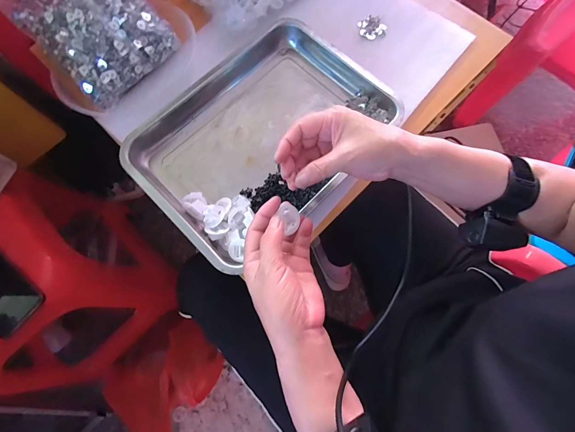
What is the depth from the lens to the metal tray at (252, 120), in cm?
45.0
